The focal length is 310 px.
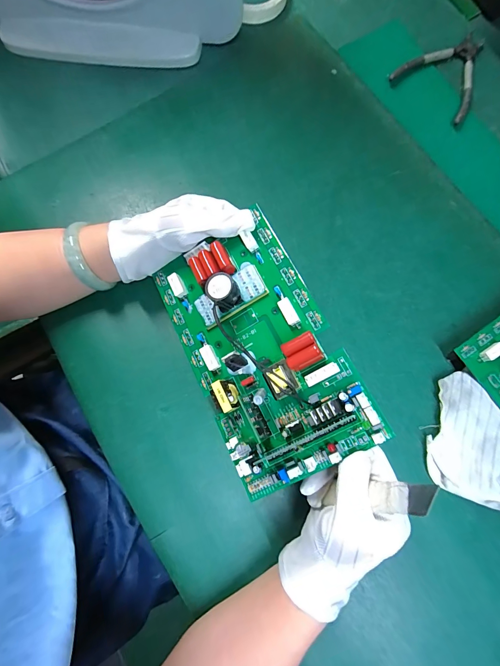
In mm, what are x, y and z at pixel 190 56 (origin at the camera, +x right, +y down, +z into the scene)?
(-78, -362, 404)

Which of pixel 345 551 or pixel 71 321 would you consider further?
pixel 71 321

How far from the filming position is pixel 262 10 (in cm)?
42.0

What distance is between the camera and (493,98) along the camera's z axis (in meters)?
0.41

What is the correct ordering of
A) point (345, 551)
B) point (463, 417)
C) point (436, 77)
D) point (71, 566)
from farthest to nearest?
point (436, 77) → point (463, 417) → point (71, 566) → point (345, 551)

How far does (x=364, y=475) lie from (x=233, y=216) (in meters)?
0.23

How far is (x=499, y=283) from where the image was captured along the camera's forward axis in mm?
361

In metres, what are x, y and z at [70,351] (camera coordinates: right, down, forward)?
(-0.197, 0.020, 0.339)

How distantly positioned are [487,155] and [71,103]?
537 mm

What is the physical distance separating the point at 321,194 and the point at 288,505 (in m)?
0.36

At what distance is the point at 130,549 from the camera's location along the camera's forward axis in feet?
1.25

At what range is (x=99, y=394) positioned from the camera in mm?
330

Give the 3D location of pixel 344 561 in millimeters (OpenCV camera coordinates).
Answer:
(67, 161, 218)

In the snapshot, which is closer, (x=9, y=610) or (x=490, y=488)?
(x=9, y=610)

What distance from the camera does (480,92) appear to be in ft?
1.33

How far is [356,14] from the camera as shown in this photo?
17.20 inches

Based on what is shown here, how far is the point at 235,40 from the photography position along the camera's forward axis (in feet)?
1.36

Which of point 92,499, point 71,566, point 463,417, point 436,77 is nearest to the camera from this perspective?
point 71,566

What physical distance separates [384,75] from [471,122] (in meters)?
0.13

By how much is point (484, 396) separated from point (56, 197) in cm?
52.5

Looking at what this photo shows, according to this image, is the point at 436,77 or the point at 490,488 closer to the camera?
the point at 490,488

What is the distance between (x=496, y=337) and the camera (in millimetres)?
322

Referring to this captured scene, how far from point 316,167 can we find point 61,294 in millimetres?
328
